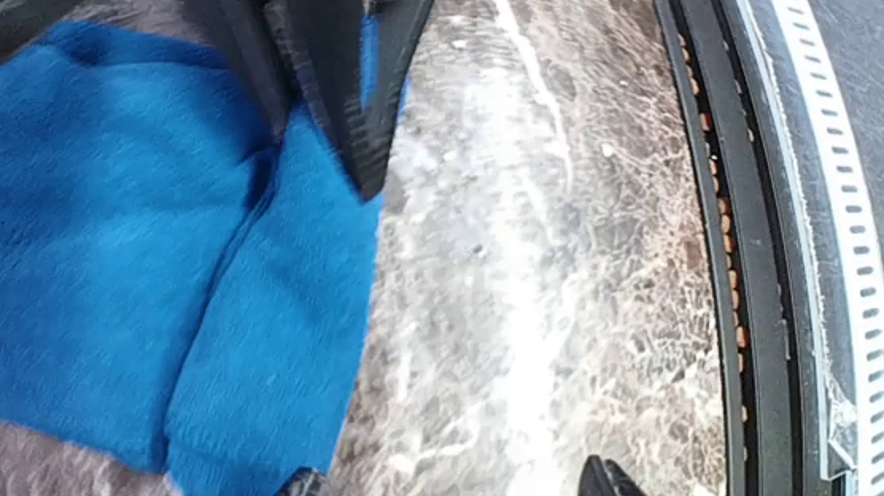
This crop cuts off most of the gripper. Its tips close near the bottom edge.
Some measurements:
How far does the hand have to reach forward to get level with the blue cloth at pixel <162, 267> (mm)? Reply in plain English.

That'd be 64 millimetres.

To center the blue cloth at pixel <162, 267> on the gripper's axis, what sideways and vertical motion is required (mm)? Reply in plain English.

87 millimetres to the left and 9 millimetres up should do it.

